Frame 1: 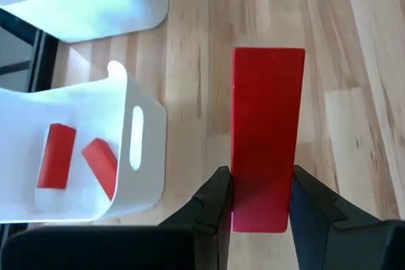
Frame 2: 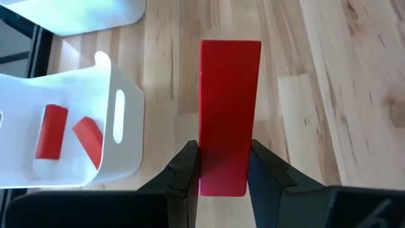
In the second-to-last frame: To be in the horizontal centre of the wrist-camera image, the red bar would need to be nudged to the right.
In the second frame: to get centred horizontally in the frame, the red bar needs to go right.
